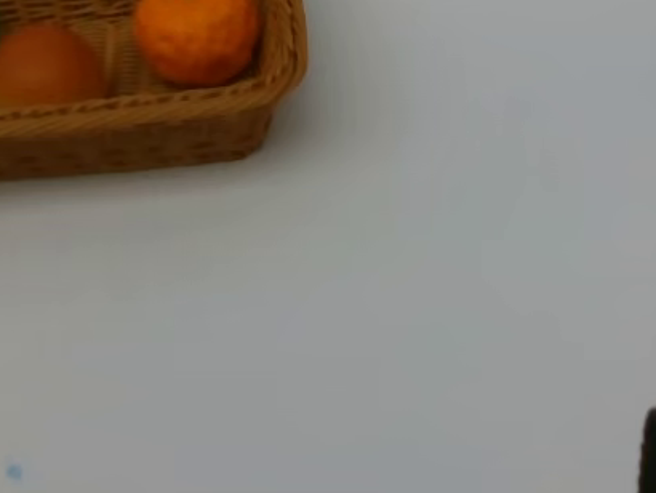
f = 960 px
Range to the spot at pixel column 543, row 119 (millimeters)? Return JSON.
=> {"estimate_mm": 585}
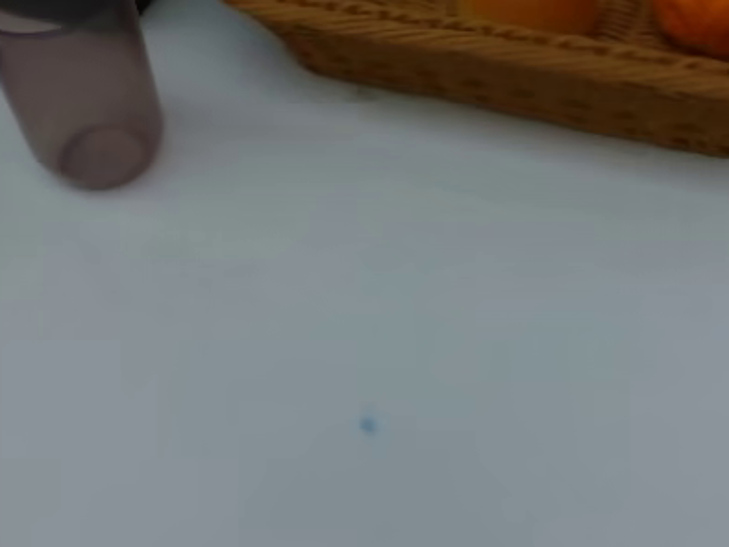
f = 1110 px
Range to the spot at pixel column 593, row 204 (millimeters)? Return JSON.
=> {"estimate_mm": 525}
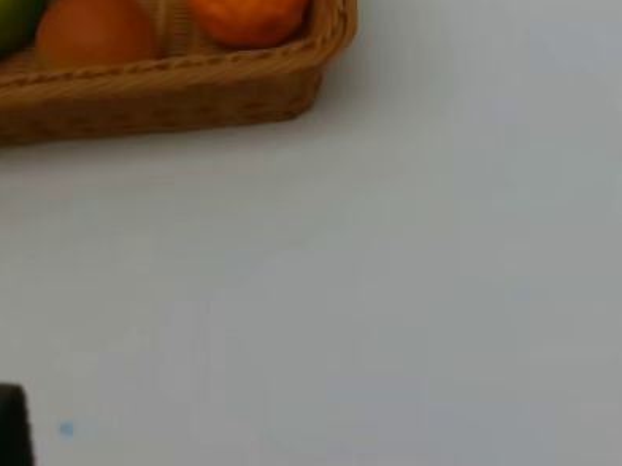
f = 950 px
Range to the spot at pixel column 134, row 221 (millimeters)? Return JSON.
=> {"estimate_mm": 529}
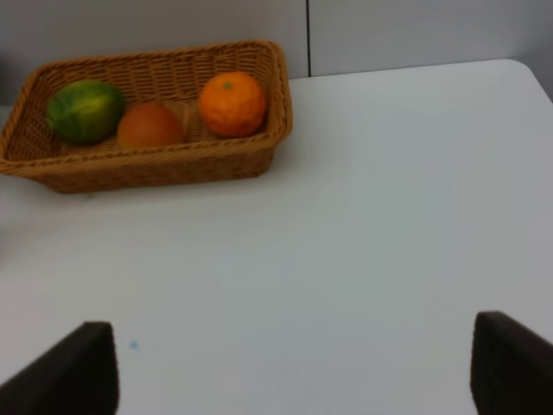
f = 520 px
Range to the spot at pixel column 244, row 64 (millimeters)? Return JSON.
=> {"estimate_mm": 659}
